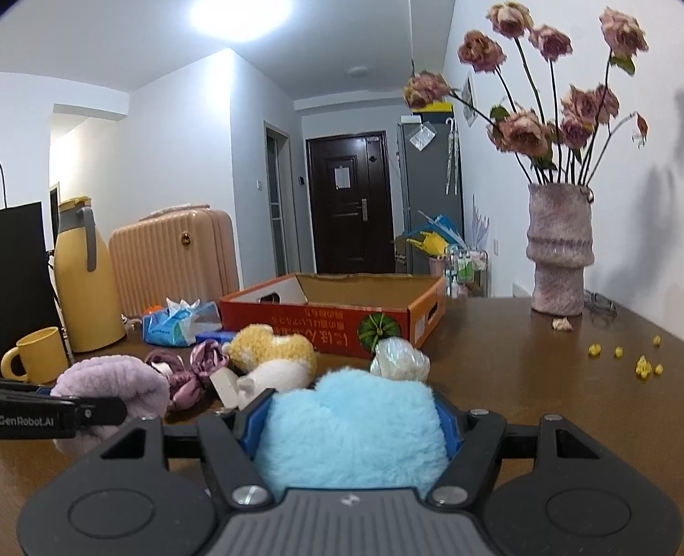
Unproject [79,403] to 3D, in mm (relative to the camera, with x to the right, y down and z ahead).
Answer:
(-159, 69, 149)

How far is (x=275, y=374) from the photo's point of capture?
0.31 metres

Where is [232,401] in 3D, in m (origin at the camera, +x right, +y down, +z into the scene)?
(-0.116, 0.127, 0.329)

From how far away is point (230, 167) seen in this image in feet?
9.19

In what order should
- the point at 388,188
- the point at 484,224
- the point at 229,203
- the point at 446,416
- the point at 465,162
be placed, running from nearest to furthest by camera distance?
the point at 446,416 < the point at 484,224 < the point at 465,162 < the point at 229,203 < the point at 388,188

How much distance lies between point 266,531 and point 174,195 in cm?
341.9

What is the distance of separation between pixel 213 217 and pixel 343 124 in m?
4.49

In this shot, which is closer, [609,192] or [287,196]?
[609,192]

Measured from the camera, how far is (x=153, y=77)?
9.037 ft

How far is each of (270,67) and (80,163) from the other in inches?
99.99

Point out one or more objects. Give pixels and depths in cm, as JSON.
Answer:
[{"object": "blue plush", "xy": [350, 424], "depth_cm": 9.9}]

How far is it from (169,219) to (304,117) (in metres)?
4.67

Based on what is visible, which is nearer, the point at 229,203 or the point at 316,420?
the point at 316,420

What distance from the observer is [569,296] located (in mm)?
512

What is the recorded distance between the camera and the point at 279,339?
363 mm

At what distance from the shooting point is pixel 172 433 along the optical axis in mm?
80

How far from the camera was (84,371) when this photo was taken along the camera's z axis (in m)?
0.17

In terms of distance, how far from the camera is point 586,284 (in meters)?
0.74
